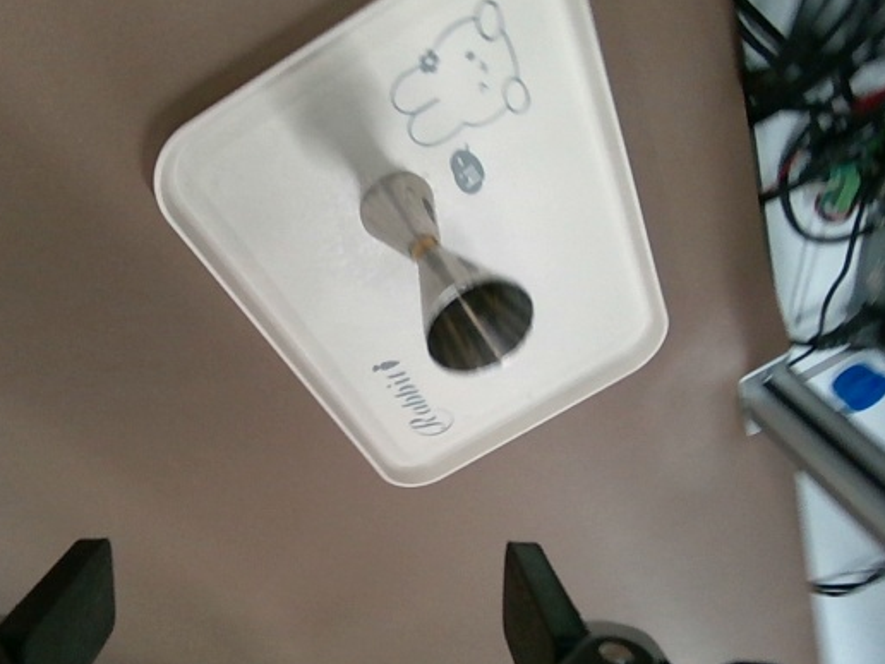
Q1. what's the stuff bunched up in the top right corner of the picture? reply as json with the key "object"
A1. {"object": "cables"}

Q2. Need depth of the tray at <258, 170> from the camera. I need it in cm. Format: JSON
A2. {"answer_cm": 32.3}

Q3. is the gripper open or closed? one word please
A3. open

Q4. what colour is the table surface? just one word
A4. brown

Q5. How much is the width of the tray at <258, 170>? I need it in cm. Format: JSON
A5. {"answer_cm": 22.5}

